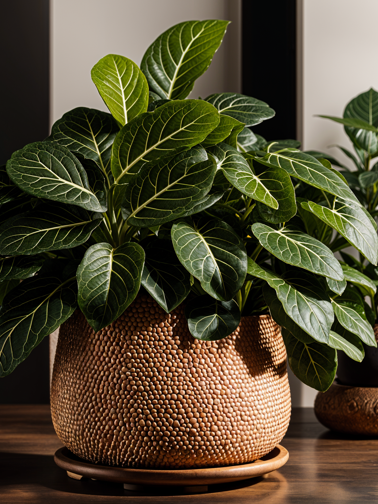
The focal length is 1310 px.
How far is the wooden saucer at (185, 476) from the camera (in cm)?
149.5
